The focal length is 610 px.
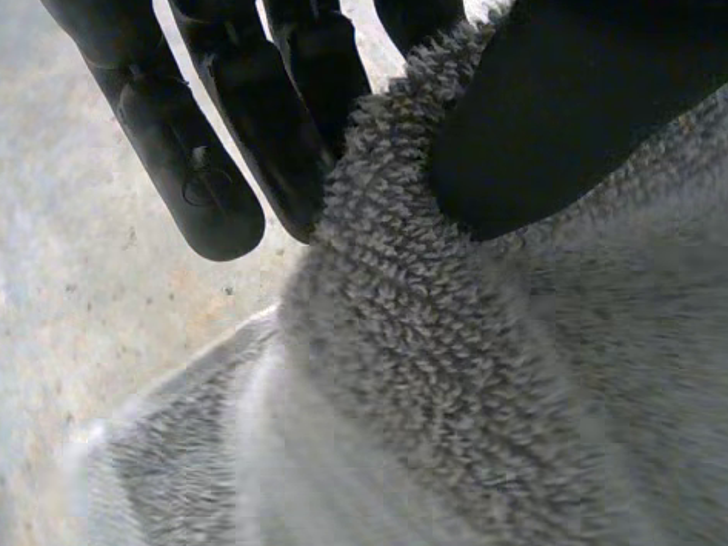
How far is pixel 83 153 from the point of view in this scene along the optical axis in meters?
0.759

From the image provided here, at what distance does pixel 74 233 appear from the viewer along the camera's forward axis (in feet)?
2.310

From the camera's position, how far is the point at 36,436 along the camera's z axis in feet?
1.967

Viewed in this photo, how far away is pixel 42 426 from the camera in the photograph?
0.603 m

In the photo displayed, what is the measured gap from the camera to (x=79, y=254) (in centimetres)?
68.8

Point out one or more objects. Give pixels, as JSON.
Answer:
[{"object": "towel", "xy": [537, 402]}]

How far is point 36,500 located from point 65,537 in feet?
0.160

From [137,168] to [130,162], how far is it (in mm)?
17

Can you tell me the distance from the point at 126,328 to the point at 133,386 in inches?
2.55

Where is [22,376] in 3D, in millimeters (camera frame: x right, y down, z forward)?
(-351, 106, 633)

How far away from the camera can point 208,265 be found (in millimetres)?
648

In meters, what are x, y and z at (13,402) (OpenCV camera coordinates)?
(-0.353, 0.130, 0.621)

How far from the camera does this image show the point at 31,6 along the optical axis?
3.031 feet

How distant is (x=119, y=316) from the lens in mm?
641
